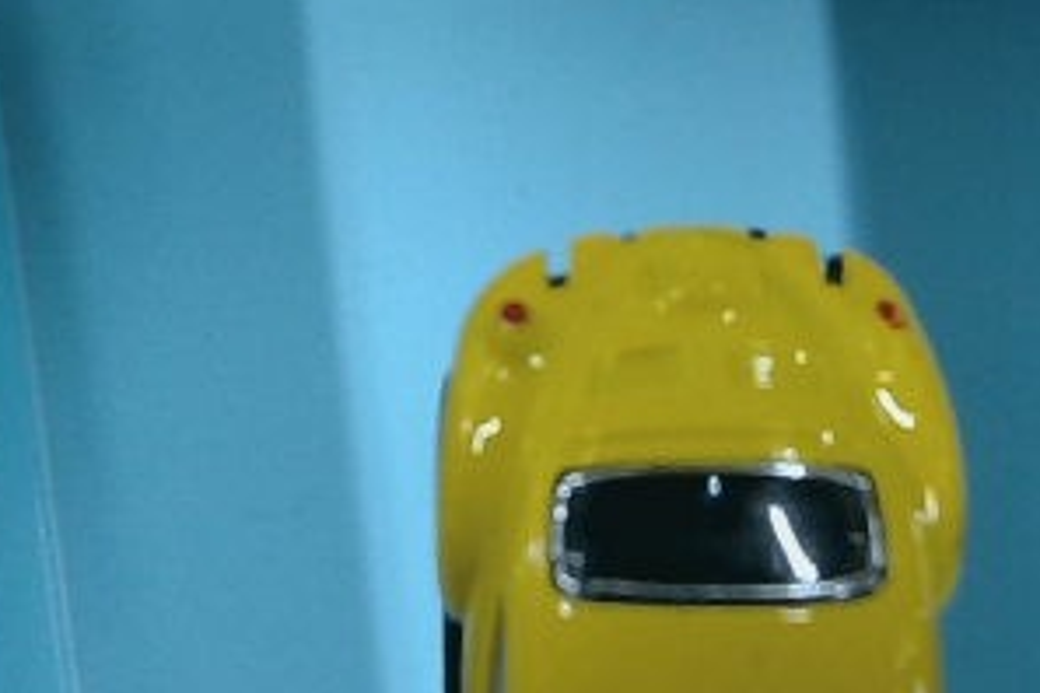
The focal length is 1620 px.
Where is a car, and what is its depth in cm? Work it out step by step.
Location: (698, 442)
Endpoints: (449, 658), (940, 658)
Size in the image = 940 - 449 = 491 px
Real size ≈ 4.3 cm
Distance from the camera = focal length * real size / size in the image = 1620 * 4.3 / 491 = 14.2 cm
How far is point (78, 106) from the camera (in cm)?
30.5
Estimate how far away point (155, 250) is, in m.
0.307
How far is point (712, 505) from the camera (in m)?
0.131
